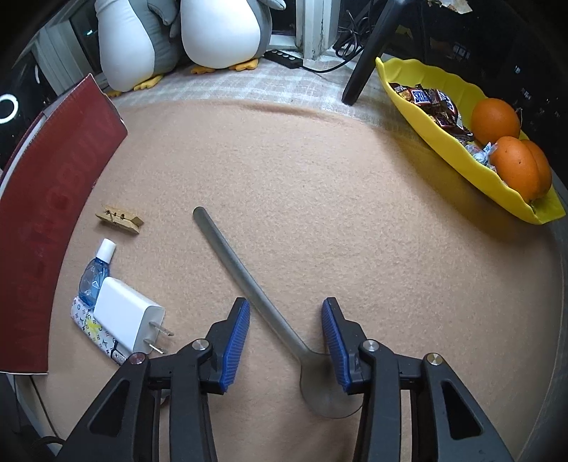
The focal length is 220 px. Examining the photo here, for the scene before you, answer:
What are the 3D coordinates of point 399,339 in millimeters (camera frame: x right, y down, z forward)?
(72, 58, 117)

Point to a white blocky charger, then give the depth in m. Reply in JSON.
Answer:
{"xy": [127, 316], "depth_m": 0.103}

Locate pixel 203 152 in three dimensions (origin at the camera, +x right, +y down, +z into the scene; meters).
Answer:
(-0.071, -0.082, 0.168)

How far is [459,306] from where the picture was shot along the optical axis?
0.393 feet

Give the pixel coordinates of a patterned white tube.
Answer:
[96,332]

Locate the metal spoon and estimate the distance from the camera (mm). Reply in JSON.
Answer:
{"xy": [248, 281], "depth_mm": 130}

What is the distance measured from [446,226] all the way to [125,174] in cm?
29.5

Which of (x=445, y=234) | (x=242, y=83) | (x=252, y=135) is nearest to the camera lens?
(x=445, y=234)

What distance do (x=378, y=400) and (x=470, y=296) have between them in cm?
13.7

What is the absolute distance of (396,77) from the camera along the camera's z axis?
161 mm

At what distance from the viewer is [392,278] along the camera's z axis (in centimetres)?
13.0

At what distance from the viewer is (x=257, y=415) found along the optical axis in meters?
0.104

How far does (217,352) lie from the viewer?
74 mm

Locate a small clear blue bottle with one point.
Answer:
(94, 275)

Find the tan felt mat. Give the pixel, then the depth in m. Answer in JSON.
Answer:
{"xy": [319, 184], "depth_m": 0.153}

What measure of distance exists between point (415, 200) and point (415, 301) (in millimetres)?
78

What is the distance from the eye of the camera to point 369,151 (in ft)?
0.539

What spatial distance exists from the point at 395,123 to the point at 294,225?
16.1cm

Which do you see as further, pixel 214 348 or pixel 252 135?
pixel 252 135

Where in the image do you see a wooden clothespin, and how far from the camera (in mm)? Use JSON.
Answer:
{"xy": [119, 219], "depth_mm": 138}

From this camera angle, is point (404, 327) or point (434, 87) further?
point (434, 87)

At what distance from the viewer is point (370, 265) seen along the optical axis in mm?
133

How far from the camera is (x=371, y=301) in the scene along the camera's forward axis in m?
0.126
